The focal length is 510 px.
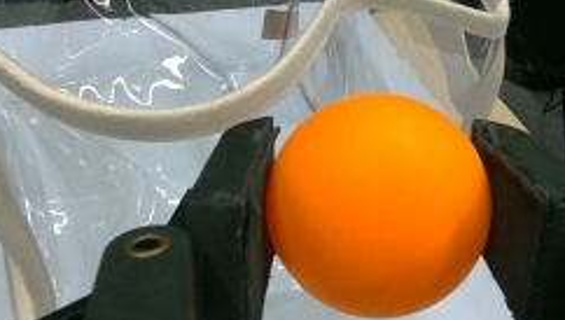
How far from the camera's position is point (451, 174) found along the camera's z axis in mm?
85

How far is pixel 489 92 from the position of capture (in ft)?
0.705

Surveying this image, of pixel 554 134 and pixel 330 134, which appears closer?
pixel 330 134

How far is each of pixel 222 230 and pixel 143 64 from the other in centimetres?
35.2

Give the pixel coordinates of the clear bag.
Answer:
[190,26]

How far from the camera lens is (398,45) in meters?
0.498

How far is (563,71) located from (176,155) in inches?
57.69

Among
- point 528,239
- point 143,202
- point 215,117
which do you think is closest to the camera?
point 528,239

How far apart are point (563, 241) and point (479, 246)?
18 mm

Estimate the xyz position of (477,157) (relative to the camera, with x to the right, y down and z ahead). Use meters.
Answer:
(0.037, 0.000, 0.092)

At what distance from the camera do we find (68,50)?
1.329ft

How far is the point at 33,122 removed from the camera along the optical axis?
365 mm

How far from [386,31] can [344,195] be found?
45.8cm

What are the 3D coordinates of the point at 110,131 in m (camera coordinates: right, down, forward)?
(-0.040, -0.007, 0.123)

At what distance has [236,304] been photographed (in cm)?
7.9

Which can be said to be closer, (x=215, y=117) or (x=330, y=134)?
(x=330, y=134)

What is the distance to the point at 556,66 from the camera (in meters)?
1.466

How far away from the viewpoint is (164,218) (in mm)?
338
